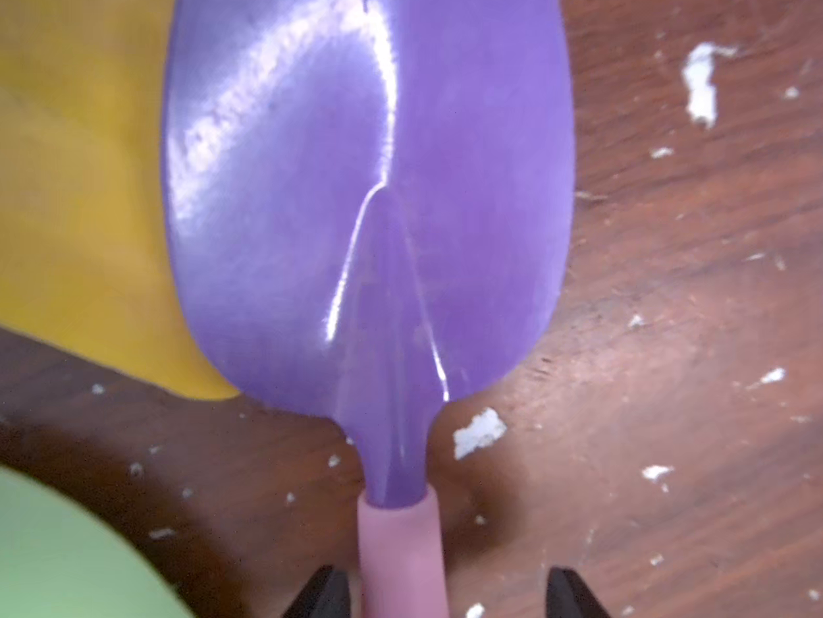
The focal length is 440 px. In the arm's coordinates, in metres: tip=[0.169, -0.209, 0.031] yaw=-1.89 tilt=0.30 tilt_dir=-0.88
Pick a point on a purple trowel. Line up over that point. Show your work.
Purple trowel: at (370, 170)
Going straight down, the gripper lands at: (442, 574)
Offset right in the picture ≈ -0.012 m
Offset up in the picture ≈ 0.077 m
Picture right, in the arm's axes = (cos(yaw), sin(yaw)) = (cos(-1.89), sin(-1.89)) = (-0.314, -0.949)
Picture up, in the arm's axes = (-sin(yaw), cos(yaw)) = (0.949, -0.314)
Move = offset right × picture right + offset up × picture up = -0.012 × (-0.314, -0.949) + 0.077 × (0.949, -0.314) = (0.077, -0.013) m
Goal = tip + move = (0.169, -0.209) + (0.077, -0.013) = (0.246, -0.222) m
Distance to move = √(0.077² + (-0.013)²) = 0.078 m
Lined up already (within 0.02 m)? 0.078 ≥ 0.02, so no
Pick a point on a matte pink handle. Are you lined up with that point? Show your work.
Matte pink handle: at (399, 579)
Going straight down, the gripper lands at: (442, 574)
Offset right in the picture ≈ -0.009 m
Offset up in the picture ≈ 0.004 m
Picture right, in the arm's axes = (cos(yaw), sin(yaw)) = (cos(-1.89), sin(-1.89)) = (-0.314, -0.949)
Picture up, in the arm's axes = (-sin(yaw), cos(yaw)) = (0.949, -0.314)
Move = offset right × picture right + offset up × picture up = -0.009 × (-0.314, -0.949) + 0.004 × (0.949, -0.314) = (0.007, 0.007) m
Goal = tip + move = (0.169, -0.209) + (0.007, 0.007) = (0.176, -0.202) m
Distance to move = √(0.007² + 0.007²) = 0.010 m
Lined up (within 0.02 m)? 0.010 < 0.02, so yes
